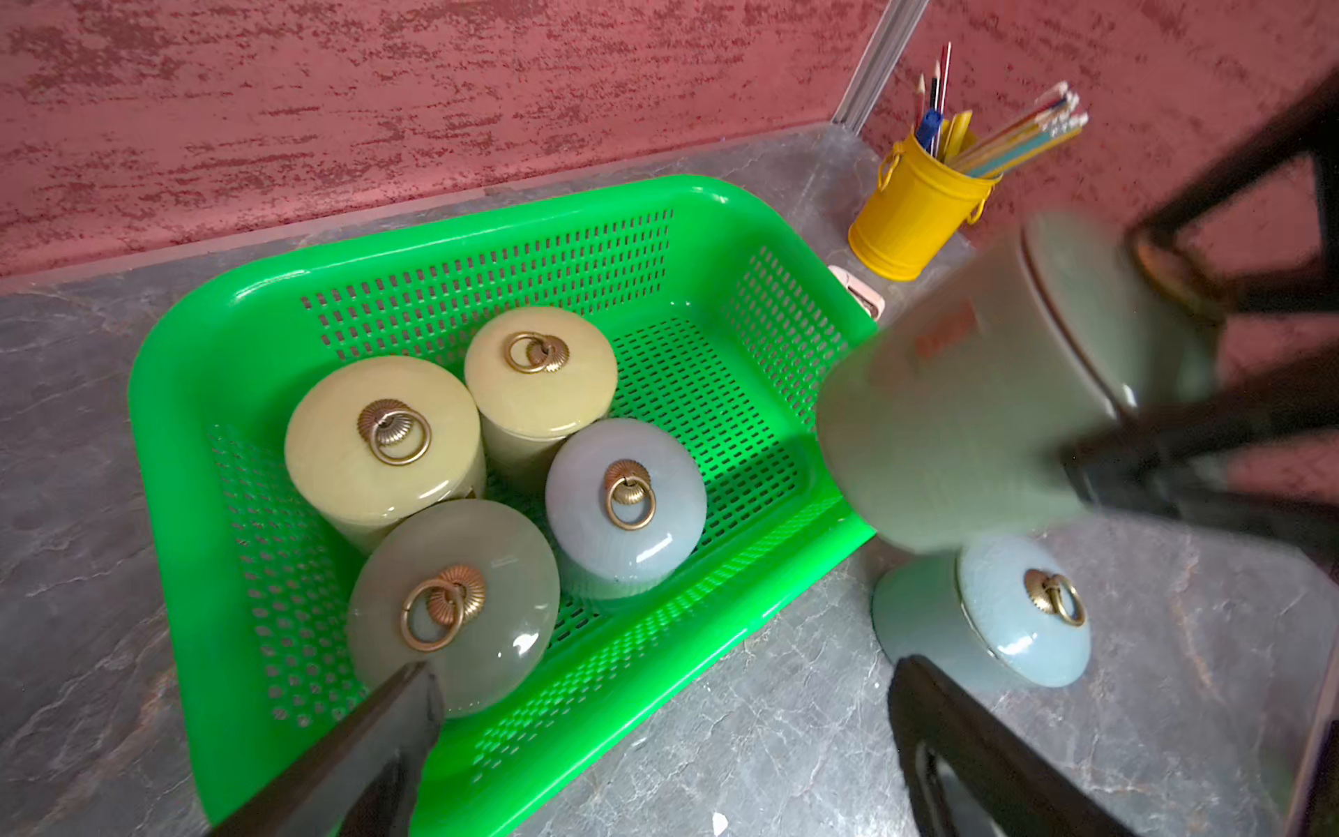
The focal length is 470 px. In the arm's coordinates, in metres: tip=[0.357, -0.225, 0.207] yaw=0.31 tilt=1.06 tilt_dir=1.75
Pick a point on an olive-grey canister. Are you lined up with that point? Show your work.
Olive-grey canister: pixel (452, 601)
Where the gripper would land if lowered vertically: (606, 709)
Error right in the image ≈ -0.062 m
Error up in the image ≈ 0.033 m
Image right, in the arm's axes = (cos(yaw), sin(yaw)) = (cos(0.31), sin(0.31)) = (0.952, 0.305)
Image up, in the arm's axes = (-sin(yaw), cos(yaw)) = (-0.305, 0.952)
Move = error right · image right + error up · image up = -0.062 · (0.952, 0.305) + 0.033 · (-0.305, 0.952) = (-0.069, 0.013) m
New position = tip + move = (0.357, -0.225) + (-0.069, 0.013) = (0.288, -0.212) m
Length of the move = √((-0.069)² + 0.013²) = 0.070 m
Lined up (within 0.02 m)? 0.070 ≥ 0.02, so no
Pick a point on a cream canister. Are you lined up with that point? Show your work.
Cream canister: pixel (383, 434)
Where the gripper would land if lowered vertically: (606, 709)
Error right in the image ≈ -0.105 m
Error up in the image ≈ 0.098 m
Image right, in the arm's axes = (cos(yaw), sin(yaw)) = (cos(0.31), sin(0.31)) = (0.952, 0.305)
Image up, in the arm's axes = (-sin(yaw), cos(yaw)) = (-0.305, 0.952)
Move = error right · image right + error up · image up = -0.105 · (0.952, 0.305) + 0.098 · (-0.305, 0.952) = (-0.130, 0.061) m
New position = tip + move = (0.357, -0.225) + (-0.130, 0.061) = (0.227, -0.164) m
Length of the move = √((-0.130)² + 0.061²) = 0.144 m
Lined up (within 0.02 m)? 0.144 ≥ 0.02, so no
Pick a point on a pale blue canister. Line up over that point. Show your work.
Pale blue canister: pixel (626, 492)
Where the gripper would land if lowered vertically: (606, 709)
Error right in the image ≈ 0.005 m
Error up in the image ≈ 0.084 m
Image right, in the arm's axes = (cos(yaw), sin(yaw)) = (cos(0.31), sin(0.31)) = (0.952, 0.305)
Image up, in the arm's axes = (-sin(yaw), cos(yaw)) = (-0.305, 0.952)
Move = error right · image right + error up · image up = 0.005 · (0.952, 0.305) + 0.084 · (-0.305, 0.952) = (-0.021, 0.081) m
New position = tip + move = (0.357, -0.225) + (-0.021, 0.081) = (0.336, -0.144) m
Length of the move = √((-0.021)² + 0.081²) = 0.084 m
Lined up to begin with (within 0.02 m)? 0.084 ≥ 0.02, so no
